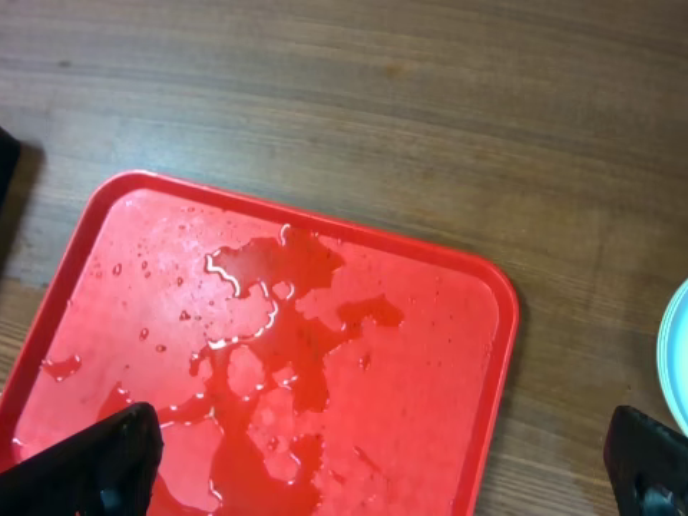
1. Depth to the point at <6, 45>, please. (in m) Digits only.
0.543
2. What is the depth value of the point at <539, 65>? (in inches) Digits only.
16.9
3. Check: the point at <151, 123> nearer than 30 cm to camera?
No
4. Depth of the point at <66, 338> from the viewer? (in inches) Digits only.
17.4
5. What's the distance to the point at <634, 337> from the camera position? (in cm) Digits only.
36.0
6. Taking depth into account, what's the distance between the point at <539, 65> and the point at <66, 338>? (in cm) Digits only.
51.0
